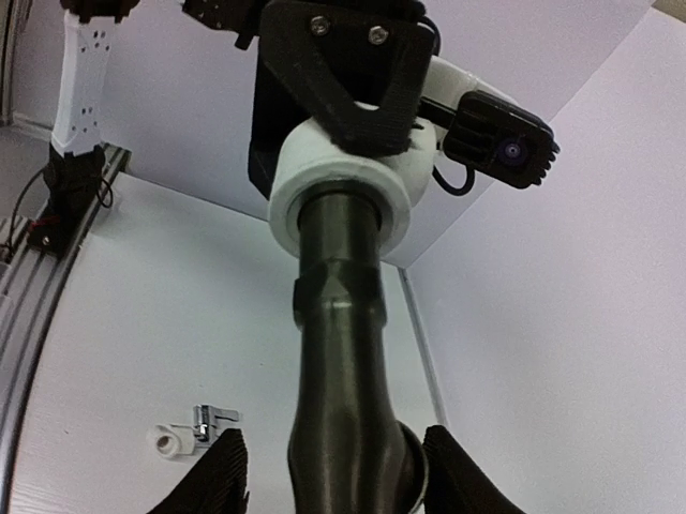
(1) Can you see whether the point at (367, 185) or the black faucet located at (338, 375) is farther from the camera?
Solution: The point at (367, 185)
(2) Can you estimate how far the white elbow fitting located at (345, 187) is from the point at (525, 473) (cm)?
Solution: About 67.5 cm
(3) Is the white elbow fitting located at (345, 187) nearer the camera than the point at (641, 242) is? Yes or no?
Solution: Yes
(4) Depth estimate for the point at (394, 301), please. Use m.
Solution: About 0.862 m
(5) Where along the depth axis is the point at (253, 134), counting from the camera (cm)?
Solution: About 15.6 cm
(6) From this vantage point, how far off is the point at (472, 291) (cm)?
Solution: About 77.8 cm
